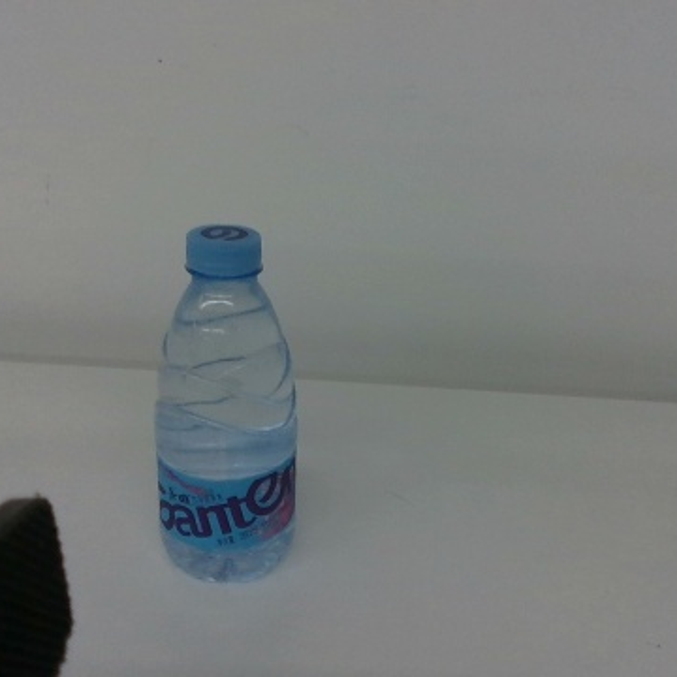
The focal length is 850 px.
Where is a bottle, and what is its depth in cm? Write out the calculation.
Pixel: (226, 388)
Opposite edges: (226, 226), (226, 580)
Apparent span = 580 - 226 = 354 px
True span ≈ 16.4 cm
Distance from the camera = focal length · true span / apparent span = 850 · 16.4 / 354 = 39.4 cm
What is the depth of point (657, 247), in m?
0.613
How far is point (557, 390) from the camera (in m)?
0.666
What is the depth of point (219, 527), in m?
0.382
